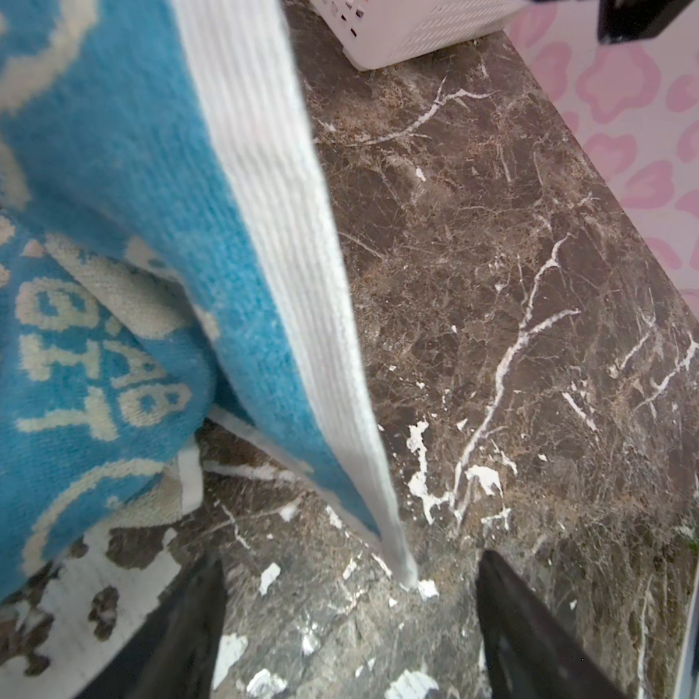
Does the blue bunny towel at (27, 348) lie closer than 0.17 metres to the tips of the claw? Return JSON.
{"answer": true}

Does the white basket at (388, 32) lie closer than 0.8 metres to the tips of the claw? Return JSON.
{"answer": true}

